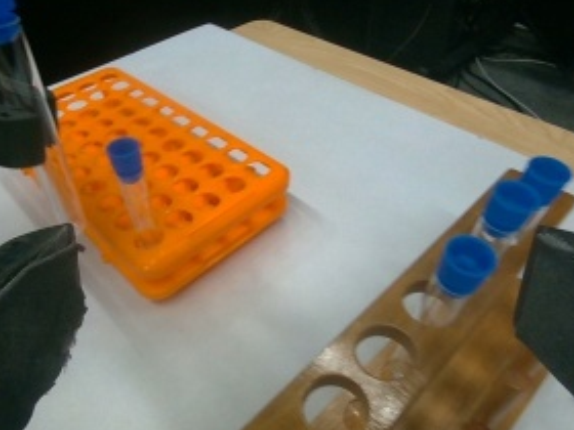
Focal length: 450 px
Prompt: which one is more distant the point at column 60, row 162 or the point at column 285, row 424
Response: The point at column 60, row 162, by depth.

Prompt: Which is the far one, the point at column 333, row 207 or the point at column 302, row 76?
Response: The point at column 302, row 76 is farther.

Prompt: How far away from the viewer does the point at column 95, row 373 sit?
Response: I'd say 24.9 cm.

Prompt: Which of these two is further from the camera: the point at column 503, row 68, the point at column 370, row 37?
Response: My answer is the point at column 503, row 68.

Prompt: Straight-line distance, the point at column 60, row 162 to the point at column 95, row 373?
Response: Straight line: 13.5 cm.

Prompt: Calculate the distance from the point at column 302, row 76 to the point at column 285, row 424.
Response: It comes to 41.5 cm.

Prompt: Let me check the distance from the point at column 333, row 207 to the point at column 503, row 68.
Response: Around 175.2 cm, point to point.

